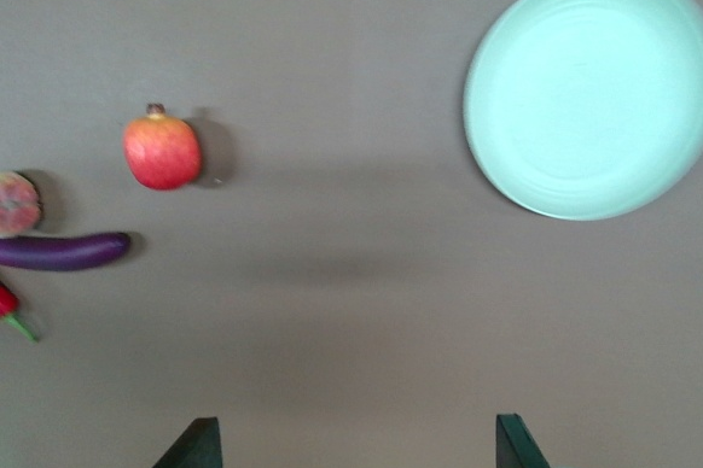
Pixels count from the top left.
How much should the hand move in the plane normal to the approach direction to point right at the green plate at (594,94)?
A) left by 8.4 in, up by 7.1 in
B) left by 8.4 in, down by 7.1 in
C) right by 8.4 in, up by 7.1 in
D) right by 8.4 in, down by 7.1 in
C)
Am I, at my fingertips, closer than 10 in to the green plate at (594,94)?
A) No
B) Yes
A)
